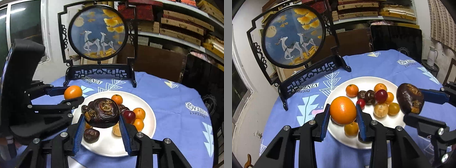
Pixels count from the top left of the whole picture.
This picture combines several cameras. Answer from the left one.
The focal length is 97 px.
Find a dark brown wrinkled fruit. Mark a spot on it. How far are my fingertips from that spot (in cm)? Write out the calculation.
Where the fingertips would meet: at (103, 118), depth ≈ 12.9 cm
Dark brown wrinkled fruit: at (102, 113), depth ≈ 11.2 cm
Ahead = object depth − fingertip depth = 11.2 − 12.9 = -1.7 cm
Right of the fingertips ≈ -0.1 cm
Down from the fingertips ≈ -1.2 cm
Total distance = √(ahead² + right² + down²) = √((-1.7)² + (-0.1)² + (-1.2)²) = 2.1 cm
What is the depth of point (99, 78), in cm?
55.7
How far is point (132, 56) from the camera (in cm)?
109.3
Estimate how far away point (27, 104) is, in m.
0.092
